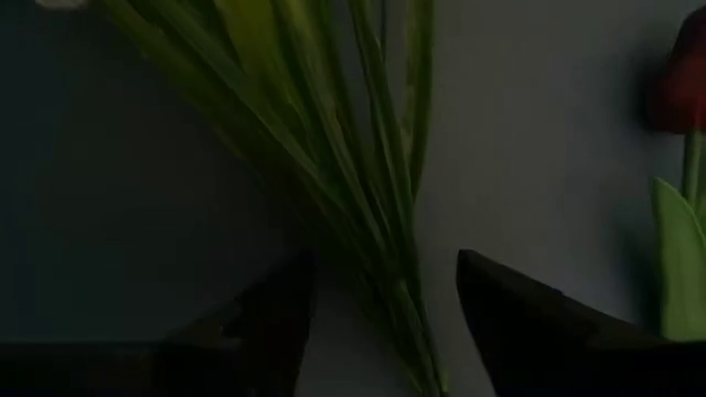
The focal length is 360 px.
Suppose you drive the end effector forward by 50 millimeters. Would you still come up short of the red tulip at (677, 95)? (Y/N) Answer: N.
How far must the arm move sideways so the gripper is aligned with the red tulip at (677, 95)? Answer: Around 10.2 centimeters right.
